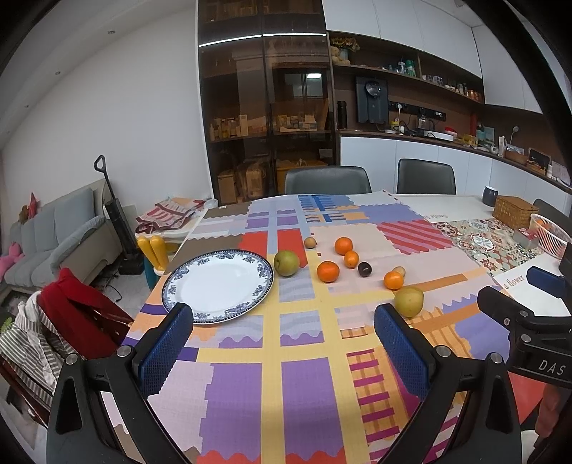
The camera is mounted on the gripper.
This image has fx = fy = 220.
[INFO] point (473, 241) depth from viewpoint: 0.5 meters
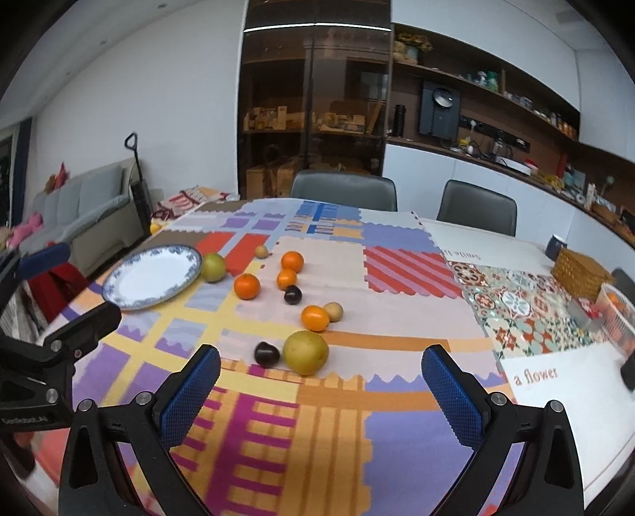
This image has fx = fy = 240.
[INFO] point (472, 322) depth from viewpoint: 0.3 meters
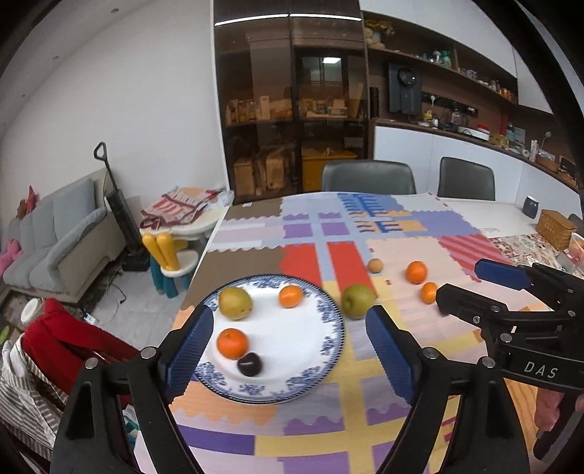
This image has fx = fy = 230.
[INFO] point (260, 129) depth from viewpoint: 1.2 meters
